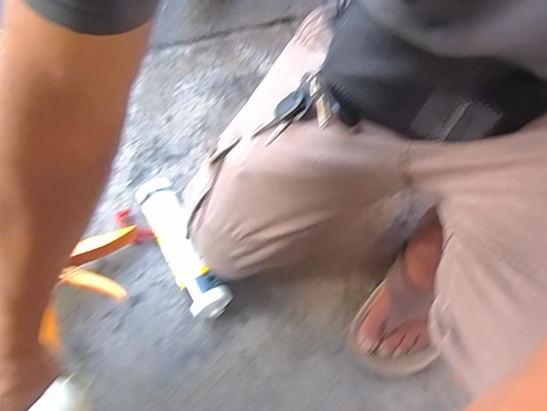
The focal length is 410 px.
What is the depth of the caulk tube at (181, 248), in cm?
59.2
